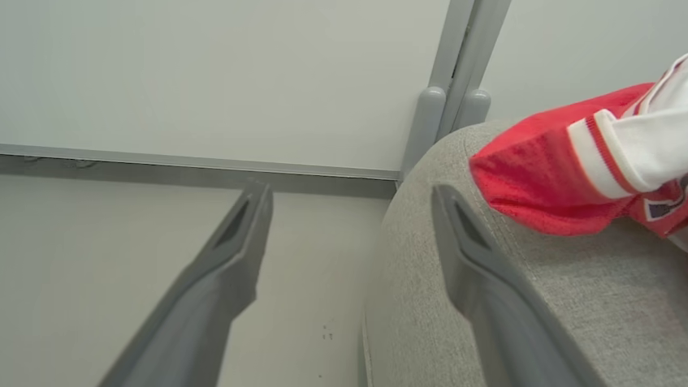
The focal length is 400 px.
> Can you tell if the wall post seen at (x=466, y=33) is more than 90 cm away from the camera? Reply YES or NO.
NO.
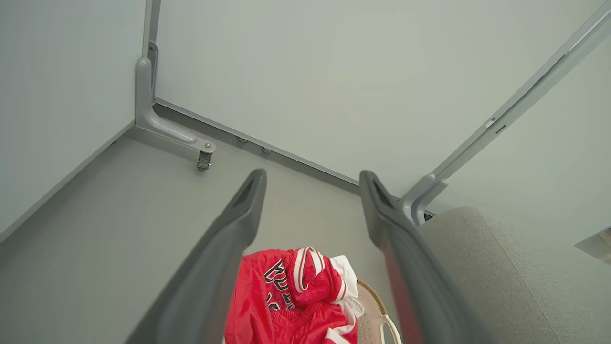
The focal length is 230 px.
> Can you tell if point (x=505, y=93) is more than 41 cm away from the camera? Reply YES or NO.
YES.
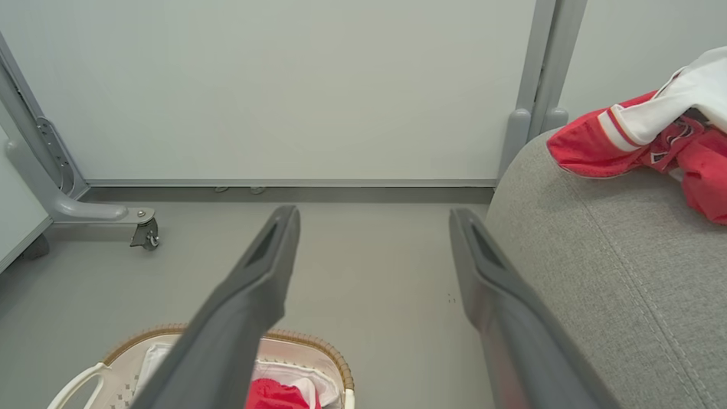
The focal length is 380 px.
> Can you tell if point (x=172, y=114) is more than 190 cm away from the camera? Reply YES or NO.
NO.
